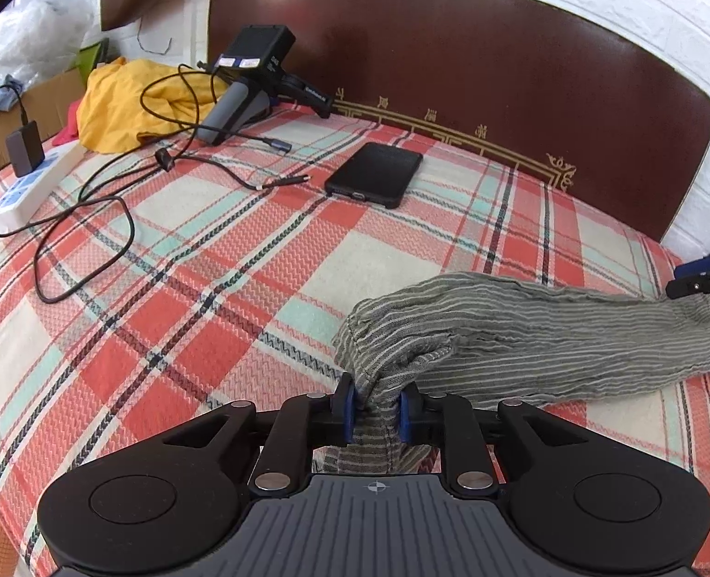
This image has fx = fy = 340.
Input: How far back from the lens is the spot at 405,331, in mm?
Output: 161 millimeters
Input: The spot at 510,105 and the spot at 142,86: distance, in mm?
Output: 511 millimeters
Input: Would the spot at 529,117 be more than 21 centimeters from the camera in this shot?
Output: yes
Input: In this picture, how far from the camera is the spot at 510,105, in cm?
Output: 35.6 centimeters
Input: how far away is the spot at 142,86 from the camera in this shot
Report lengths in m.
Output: 0.365 meters
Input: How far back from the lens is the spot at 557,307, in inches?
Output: 8.5 inches
